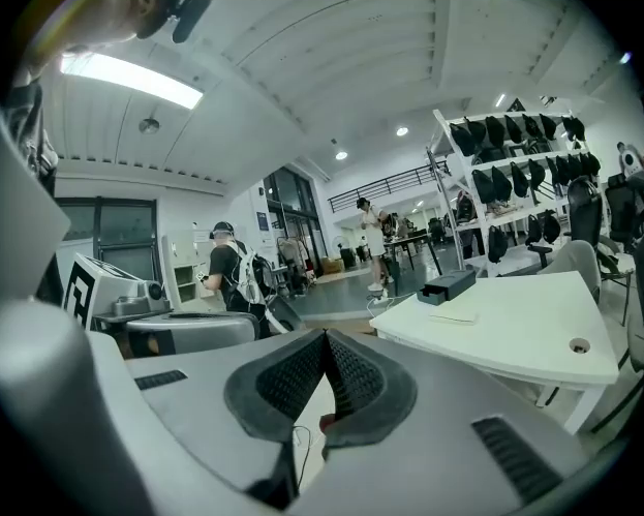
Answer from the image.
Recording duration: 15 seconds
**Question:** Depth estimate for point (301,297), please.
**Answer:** 3.54 m

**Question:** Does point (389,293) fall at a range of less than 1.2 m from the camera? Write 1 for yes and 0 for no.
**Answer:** 0

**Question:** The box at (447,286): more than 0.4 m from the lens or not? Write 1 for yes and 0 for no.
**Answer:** 1

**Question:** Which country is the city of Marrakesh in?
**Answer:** Marrakesh is in Morocco.

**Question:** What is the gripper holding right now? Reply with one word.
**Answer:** Nothing

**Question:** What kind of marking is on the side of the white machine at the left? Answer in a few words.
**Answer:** Black and white square pattern

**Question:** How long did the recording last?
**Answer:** The recording lasted 15 seconds.

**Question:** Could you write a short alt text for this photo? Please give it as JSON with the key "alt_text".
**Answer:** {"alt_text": "Fisheye view from a gripper in a bright white room, with people, a white table and a rack of dark items."}

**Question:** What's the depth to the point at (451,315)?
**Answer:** 0.47 m

